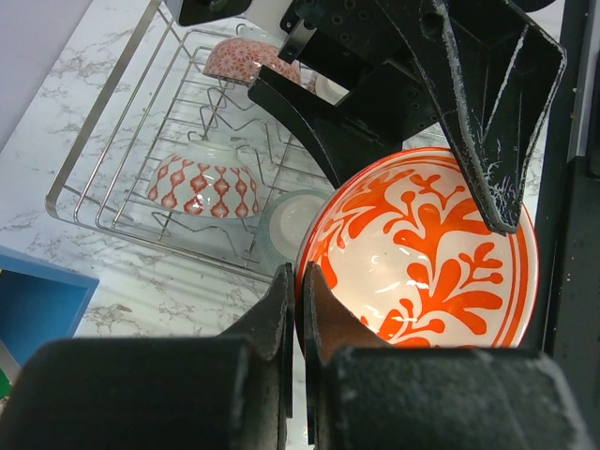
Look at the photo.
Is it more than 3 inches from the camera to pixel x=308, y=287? Yes.
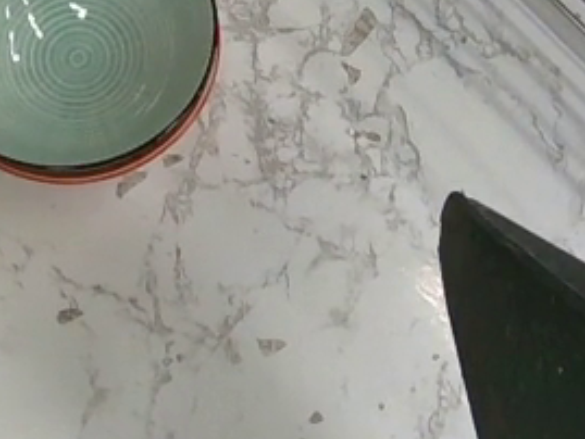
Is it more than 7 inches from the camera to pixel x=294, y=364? Yes.
